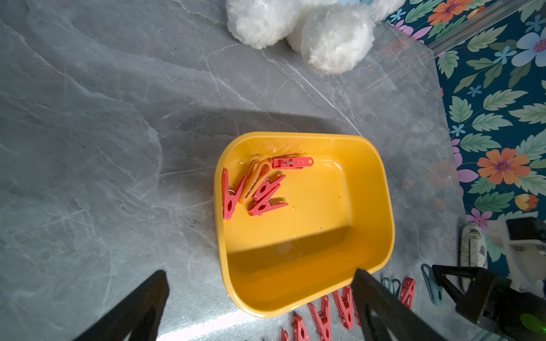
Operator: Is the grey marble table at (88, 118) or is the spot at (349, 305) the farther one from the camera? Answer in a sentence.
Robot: Comparing the spot at (349, 305) and the grey marble table at (88, 118), the more distant object is the spot at (349, 305).
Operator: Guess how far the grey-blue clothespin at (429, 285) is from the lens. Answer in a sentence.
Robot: The distance from the camera to the grey-blue clothespin at (429, 285) is 38 cm.
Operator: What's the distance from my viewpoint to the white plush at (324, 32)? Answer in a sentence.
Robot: The picture puts the white plush at (324, 32) at a depth of 20 cm.
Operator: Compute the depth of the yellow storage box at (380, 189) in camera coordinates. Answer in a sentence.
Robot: The camera is separated from the yellow storage box at (380, 189) by 26 cm.
